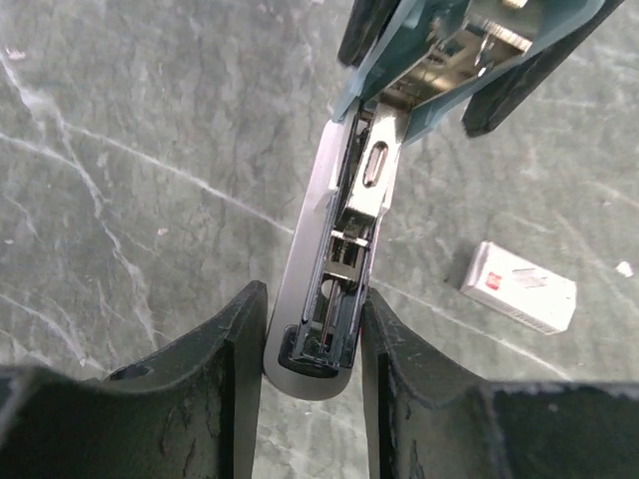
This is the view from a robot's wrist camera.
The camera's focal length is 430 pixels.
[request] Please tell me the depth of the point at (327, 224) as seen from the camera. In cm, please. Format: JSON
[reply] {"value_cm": 13.2}
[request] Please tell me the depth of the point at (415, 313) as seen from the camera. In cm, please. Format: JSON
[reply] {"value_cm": 23.5}
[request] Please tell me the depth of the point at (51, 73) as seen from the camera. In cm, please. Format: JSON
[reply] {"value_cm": 25.5}
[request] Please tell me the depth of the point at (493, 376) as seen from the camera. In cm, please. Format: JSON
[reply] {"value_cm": 22.9}
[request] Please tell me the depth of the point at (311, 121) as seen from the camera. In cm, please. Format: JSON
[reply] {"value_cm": 26.4}
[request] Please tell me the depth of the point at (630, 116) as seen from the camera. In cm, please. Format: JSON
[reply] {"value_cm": 29.4}
